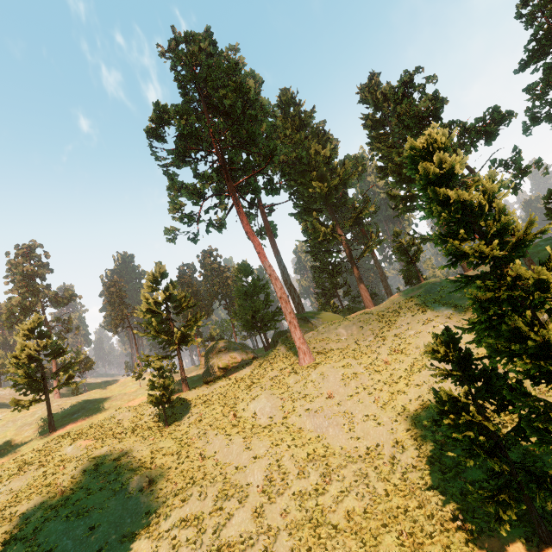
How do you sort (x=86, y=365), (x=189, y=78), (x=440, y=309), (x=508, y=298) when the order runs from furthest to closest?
(x=86, y=365), (x=189, y=78), (x=440, y=309), (x=508, y=298)

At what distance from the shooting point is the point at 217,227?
31375 millimetres

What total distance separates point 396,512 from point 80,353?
6534 cm

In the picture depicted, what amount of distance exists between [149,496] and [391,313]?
29466 mm

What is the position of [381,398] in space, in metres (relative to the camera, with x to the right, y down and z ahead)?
(8.44, 9.82, 22.05)

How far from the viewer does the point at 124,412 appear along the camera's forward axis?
104 ft

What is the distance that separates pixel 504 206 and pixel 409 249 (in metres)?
33.7

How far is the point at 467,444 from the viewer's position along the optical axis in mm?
10766

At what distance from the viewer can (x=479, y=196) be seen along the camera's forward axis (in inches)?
386

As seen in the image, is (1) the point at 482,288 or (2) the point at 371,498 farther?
(2) the point at 371,498

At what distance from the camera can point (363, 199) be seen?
62.6 m

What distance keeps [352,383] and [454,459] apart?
9176 millimetres

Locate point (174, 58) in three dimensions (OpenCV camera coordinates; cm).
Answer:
(-1396, -3001, 3803)

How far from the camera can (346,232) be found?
71312 millimetres

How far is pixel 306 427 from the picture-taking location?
2175 centimetres

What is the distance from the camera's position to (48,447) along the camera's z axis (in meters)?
27.0

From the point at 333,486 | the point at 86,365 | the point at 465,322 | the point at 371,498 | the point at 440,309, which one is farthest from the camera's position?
the point at 86,365

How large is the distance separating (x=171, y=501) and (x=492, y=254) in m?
22.1

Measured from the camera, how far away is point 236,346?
123 feet

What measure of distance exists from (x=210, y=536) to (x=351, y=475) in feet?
28.3

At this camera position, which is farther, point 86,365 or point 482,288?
point 86,365

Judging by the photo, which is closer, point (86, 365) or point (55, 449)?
point (55, 449)

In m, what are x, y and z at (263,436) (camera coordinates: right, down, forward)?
(-0.95, 12.26, 21.03)
